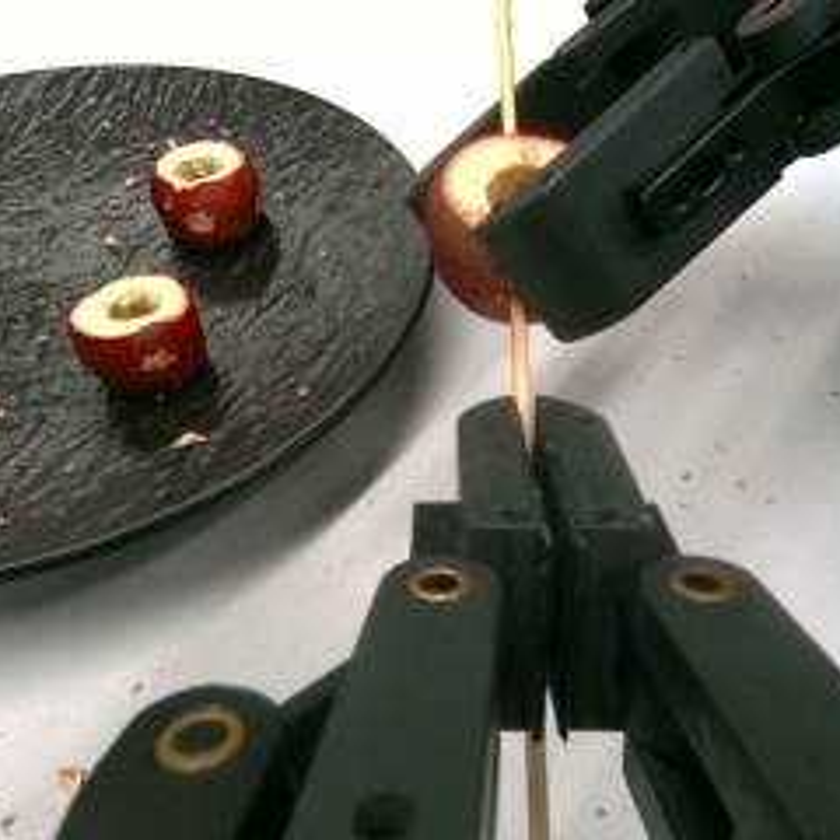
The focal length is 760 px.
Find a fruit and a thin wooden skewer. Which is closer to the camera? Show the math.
Fruit: pixel (134, 330), depth ≈ 16.5 cm
Thin wooden skewer: pixel (516, 313), depth ≈ 10.9 cm
Comparison: 10.9 < 16.5
Closer to the camera: thin wooden skewer
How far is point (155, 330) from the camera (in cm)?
16.7
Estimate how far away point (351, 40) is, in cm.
34.1
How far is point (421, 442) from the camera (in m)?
0.184
